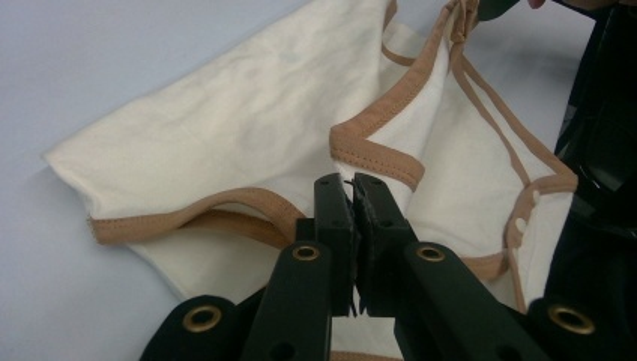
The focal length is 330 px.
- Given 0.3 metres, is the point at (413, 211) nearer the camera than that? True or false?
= true
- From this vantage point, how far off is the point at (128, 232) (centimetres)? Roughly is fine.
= 15
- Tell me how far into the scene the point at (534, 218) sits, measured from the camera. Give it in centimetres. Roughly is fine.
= 20
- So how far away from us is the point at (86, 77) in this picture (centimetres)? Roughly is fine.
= 21
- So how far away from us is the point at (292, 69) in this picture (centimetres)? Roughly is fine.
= 23
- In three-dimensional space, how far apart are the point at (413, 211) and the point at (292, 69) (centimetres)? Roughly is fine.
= 13
